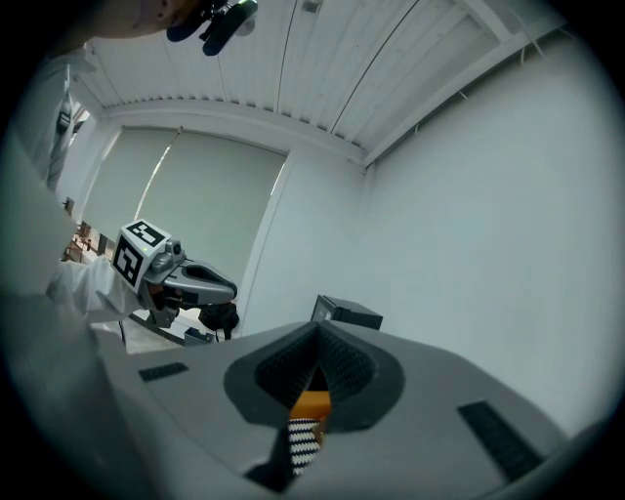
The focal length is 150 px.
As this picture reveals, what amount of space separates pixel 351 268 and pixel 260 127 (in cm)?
189.2

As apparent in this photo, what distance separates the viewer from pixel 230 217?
1.430 m

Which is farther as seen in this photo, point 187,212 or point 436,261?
point 187,212

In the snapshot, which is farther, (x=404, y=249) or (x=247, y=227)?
(x=247, y=227)

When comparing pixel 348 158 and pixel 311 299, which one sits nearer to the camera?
pixel 311 299

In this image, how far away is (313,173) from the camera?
5.015 ft

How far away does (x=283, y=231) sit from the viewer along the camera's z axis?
140.3 centimetres

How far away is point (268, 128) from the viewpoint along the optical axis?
4.516ft

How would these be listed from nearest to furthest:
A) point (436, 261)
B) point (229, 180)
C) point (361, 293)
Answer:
point (436, 261) → point (361, 293) → point (229, 180)

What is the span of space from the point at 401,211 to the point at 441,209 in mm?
357

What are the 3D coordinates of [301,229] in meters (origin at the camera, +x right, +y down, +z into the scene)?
(-0.142, -0.188, 1.444)

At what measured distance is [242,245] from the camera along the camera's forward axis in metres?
1.441

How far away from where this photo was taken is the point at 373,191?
1.551 meters

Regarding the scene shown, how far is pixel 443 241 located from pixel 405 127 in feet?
3.630

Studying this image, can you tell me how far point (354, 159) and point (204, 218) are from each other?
6.102ft

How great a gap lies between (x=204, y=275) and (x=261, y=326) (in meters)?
1.316

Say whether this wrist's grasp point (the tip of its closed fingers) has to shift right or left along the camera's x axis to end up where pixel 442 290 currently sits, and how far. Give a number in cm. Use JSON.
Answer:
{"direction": "right", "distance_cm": 65.4}

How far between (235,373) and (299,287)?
54.96 inches

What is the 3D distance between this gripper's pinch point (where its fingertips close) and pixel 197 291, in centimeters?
17.8

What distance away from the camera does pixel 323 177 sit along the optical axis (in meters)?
1.551

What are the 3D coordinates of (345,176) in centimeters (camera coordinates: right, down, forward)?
(34.9, -84.9, 162.4)

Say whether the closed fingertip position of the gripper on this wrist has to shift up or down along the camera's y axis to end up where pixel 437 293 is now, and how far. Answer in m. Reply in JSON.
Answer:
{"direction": "down", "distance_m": 0.185}

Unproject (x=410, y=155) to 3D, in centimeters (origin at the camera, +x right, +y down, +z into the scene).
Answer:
(86.1, -83.7, 107.1)

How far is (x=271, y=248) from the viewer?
136.6 centimetres

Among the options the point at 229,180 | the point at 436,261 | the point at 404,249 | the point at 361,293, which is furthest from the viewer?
the point at 229,180

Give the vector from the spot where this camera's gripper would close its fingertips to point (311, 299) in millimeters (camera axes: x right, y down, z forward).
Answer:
(-38, 453, 1298)

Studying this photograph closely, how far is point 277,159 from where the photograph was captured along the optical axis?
160.6 cm
